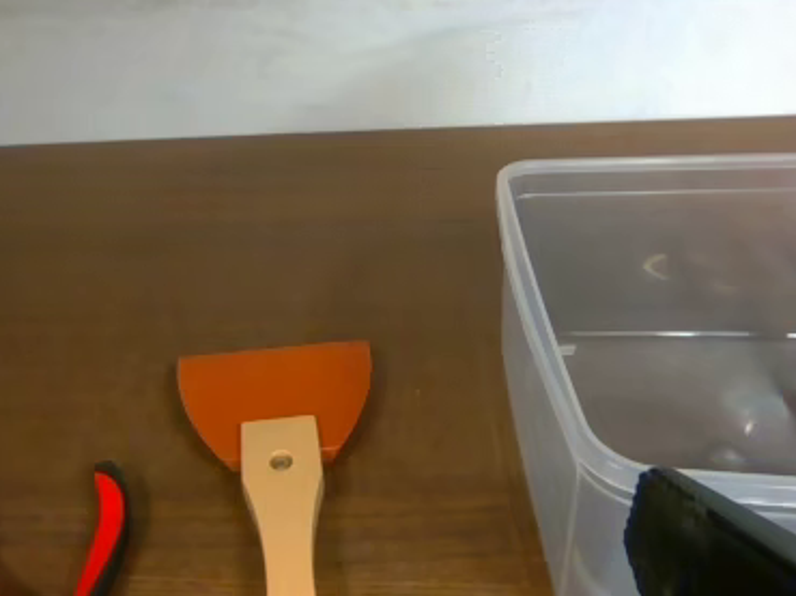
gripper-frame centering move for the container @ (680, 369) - Right 188 mm / down 127 mm
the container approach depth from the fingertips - 216 mm
